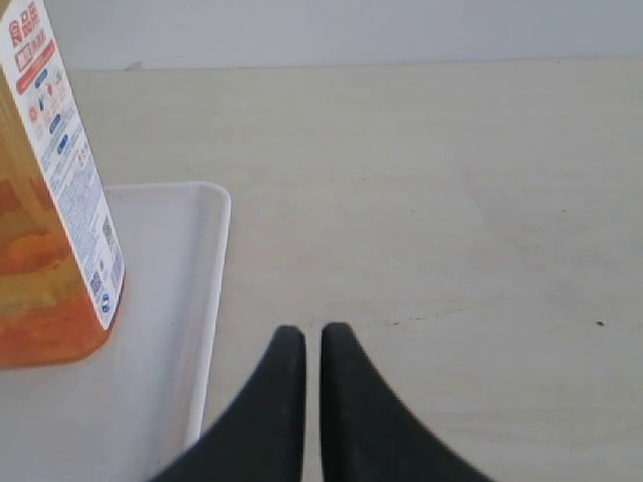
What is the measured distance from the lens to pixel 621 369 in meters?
0.318

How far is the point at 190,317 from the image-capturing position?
0.352m

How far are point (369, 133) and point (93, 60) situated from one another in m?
0.356

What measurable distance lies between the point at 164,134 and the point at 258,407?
496 millimetres

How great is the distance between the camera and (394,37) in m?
0.635

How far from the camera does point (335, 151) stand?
0.508 metres

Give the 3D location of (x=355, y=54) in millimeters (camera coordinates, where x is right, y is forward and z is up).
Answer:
(39, 649, 215)

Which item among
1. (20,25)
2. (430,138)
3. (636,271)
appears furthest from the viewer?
(430,138)

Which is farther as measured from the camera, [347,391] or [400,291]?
[400,291]

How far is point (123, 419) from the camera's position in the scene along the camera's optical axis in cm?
29.9

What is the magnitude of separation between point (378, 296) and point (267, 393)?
0.914ft

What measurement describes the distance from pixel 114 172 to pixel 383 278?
0.261 m

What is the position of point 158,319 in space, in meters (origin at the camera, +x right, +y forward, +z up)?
(-0.100, 0.352, -0.048)

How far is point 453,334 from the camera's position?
0.339m

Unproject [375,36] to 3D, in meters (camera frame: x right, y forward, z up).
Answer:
(0.061, 0.634, 0.231)

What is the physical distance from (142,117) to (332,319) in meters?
0.339

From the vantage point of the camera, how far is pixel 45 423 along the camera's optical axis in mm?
298

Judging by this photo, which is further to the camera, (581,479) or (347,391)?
(581,479)

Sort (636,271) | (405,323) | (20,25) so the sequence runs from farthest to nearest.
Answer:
(636,271)
(405,323)
(20,25)

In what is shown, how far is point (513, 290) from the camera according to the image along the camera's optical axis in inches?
14.43

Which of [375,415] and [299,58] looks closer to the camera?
[375,415]

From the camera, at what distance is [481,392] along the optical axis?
30.8cm

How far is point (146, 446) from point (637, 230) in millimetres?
352
